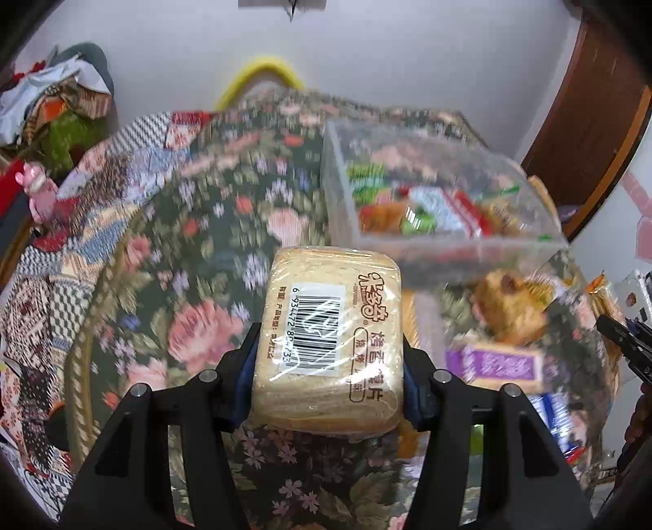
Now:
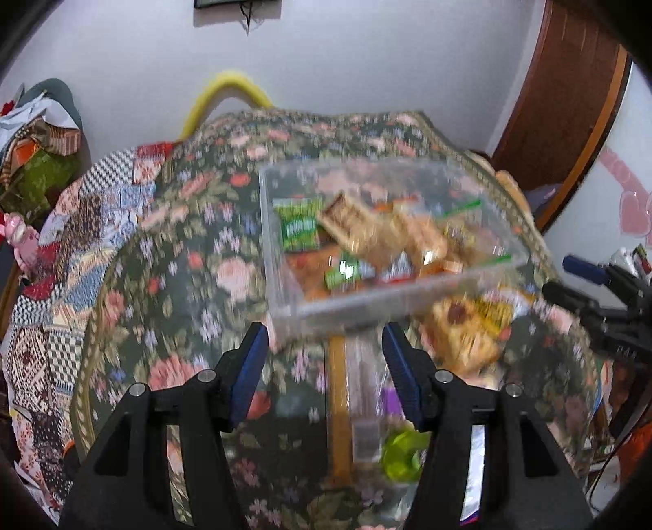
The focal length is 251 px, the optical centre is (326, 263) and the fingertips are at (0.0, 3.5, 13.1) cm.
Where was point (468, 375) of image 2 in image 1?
[519, 345]
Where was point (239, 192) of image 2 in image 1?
[293, 151]
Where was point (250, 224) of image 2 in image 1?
[304, 181]
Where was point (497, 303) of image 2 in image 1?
[540, 283]
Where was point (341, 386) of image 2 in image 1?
[411, 338]
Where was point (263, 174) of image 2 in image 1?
[333, 125]
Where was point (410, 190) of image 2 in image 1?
[456, 175]
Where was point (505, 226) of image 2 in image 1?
[543, 212]
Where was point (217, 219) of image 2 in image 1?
[270, 171]
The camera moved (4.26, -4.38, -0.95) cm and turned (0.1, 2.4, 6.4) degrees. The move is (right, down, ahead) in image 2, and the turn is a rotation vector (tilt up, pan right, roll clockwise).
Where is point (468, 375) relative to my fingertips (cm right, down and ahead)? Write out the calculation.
In image 1: (519, 345)
Lens distortion: too large to triangulate
Depth ≈ 17.2 cm
Right of the camera ≈ 12.0 cm
Down from the camera ≈ 9.5 cm
From the fingertips = (right, down, depth) − fingertips = (12.0, 9.5, 17.2) − (0.0, 3.5, 13.1) = (12.0, 6.0, 4.1) cm
Between the fingers? no
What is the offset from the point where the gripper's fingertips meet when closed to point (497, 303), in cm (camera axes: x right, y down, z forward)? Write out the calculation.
In image 1: (540, 283)
Lens distortion: too large to triangulate
Depth ≈ 20.7 cm
Right of the camera ≈ 17.1 cm
Down from the camera ≈ 4.1 cm
From the fingertips = (right, down, depth) − fingertips = (17.1, 4.1, 20.7) − (0.0, 3.5, 13.1) = (17.1, 0.6, 7.6) cm
Between the fingers? no
